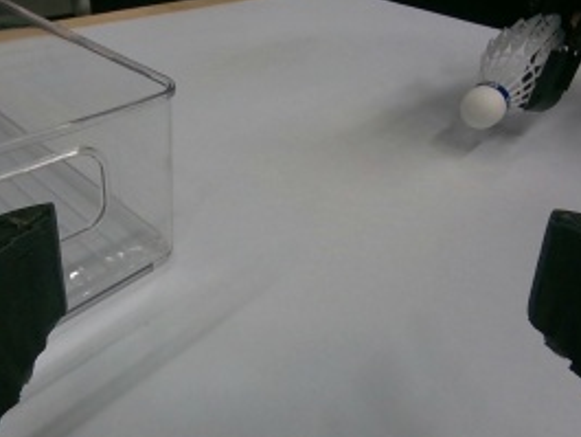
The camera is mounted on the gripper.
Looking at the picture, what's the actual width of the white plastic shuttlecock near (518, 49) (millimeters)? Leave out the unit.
36
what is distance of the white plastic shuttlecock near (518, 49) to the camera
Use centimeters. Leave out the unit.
30
